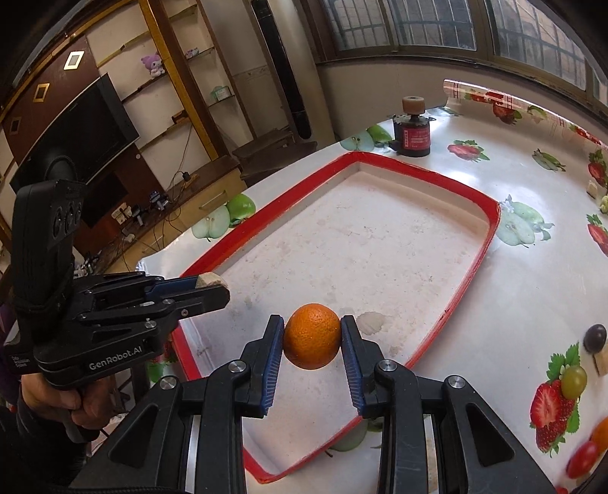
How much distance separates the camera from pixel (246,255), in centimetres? 25.2 centimetres.
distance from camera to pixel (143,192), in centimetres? 153.9 centimetres.
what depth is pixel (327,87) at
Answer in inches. 64.2 inches.
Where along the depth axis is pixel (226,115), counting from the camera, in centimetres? 159.0 centimetres.
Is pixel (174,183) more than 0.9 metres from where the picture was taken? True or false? True.
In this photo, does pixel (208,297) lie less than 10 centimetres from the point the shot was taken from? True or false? False.
